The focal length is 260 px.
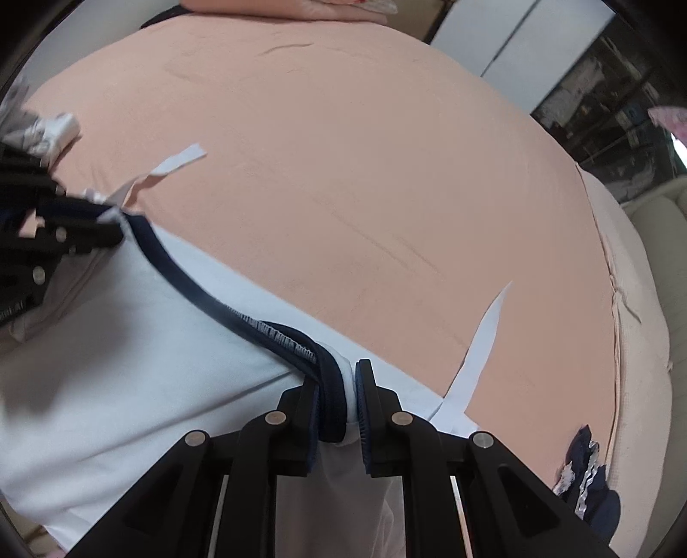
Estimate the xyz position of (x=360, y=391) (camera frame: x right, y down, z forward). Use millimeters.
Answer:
(7, 35, 100)

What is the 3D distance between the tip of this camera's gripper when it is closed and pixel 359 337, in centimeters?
3.2

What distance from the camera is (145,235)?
0.119 m

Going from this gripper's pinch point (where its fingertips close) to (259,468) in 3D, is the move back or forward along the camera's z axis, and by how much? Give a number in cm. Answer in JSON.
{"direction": "back", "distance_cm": 7.4}

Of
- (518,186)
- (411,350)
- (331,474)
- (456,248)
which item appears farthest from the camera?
(518,186)

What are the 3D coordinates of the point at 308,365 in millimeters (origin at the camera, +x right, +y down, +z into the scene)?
(-16, 29, 117)

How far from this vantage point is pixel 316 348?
0.122m

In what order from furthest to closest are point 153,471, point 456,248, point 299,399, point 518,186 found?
point 518,186 → point 456,248 → point 299,399 → point 153,471

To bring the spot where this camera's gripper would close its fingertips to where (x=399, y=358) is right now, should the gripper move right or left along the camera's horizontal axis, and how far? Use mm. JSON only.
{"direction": "right", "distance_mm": 33}

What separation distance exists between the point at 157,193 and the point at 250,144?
0.088 meters

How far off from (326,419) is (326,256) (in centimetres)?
10.1

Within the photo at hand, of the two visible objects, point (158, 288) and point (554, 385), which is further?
point (554, 385)

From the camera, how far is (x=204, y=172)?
164mm

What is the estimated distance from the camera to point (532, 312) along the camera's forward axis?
219 mm

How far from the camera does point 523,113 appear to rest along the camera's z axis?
65.6 centimetres

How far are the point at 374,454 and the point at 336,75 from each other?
0.429 m

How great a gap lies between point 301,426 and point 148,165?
0.731ft

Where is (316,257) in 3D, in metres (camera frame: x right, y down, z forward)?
(-0.017, -0.028, 0.167)

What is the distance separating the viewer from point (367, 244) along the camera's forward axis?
18.2cm

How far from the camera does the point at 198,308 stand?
0.123 meters

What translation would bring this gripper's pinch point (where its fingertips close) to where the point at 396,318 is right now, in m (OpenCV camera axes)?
(0.033, -0.025, 0.039)

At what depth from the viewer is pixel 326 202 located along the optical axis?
0.185 metres

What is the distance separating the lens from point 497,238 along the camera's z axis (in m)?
0.238

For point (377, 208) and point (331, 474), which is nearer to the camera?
point (331, 474)

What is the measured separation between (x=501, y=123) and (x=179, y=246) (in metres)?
0.682

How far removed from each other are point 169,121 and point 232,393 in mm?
257

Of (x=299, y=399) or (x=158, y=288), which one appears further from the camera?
(x=158, y=288)
